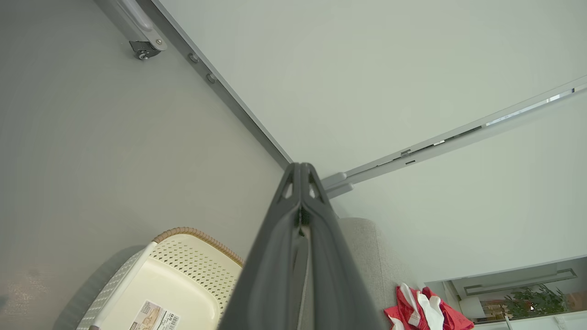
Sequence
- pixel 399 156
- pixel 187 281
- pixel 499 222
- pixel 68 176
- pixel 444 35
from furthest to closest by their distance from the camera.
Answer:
pixel 499 222 → pixel 399 156 → pixel 444 35 → pixel 187 281 → pixel 68 176

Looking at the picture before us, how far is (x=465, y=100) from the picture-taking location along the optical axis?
0.68 meters

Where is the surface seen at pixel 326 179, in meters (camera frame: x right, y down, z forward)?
(0.139, 0.095, 0.960)

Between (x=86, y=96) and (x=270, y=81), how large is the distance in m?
0.48

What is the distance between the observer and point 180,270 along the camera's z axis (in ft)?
1.50

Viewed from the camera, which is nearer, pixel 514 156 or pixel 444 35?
pixel 444 35

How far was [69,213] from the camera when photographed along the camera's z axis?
15.01 inches

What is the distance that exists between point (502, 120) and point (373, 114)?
41.6 centimetres

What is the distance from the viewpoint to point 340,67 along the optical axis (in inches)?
26.87

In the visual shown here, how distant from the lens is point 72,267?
1.171 ft

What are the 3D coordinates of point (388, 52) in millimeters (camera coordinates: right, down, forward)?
(268, -299, 636)

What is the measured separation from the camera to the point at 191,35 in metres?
0.69

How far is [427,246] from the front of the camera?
1.15 meters

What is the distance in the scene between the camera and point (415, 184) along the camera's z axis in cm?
91.1

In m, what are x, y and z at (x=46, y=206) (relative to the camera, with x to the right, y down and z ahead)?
(-0.423, 0.085, 0.359)

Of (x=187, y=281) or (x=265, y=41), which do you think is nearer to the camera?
(x=187, y=281)

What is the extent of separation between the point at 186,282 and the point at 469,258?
138.1 cm

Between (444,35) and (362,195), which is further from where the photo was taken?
(362,195)

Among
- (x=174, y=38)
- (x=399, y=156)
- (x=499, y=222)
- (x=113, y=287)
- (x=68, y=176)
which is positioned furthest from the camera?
(x=499, y=222)

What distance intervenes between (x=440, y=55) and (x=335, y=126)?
36.5cm

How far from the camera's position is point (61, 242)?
35.8cm

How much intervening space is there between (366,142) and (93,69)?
32.23 inches

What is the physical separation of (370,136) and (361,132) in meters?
0.04
